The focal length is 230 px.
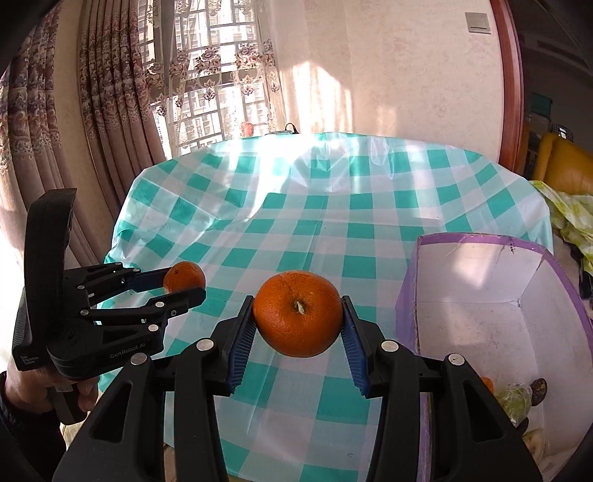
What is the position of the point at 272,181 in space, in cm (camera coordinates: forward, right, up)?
(63.1, -7.4, 18.3)

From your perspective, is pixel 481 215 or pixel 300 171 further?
pixel 300 171

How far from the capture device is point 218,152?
660 millimetres

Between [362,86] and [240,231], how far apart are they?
965mm

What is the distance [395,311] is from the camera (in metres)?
0.30

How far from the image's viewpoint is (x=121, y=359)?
0.313 feet

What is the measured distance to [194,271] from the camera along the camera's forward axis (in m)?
0.19

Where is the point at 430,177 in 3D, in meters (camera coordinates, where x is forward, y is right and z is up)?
(0.496, 0.341, 0.177)

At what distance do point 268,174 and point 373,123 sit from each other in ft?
2.26

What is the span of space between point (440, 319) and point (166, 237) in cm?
59.0

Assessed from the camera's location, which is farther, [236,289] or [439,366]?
[236,289]

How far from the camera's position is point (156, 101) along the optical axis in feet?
2.72

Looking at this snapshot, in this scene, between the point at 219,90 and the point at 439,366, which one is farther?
the point at 219,90

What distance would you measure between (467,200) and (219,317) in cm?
54.1

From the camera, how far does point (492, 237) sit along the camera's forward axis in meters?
0.22

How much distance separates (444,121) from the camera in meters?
0.63

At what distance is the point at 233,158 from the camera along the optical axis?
0.65 m
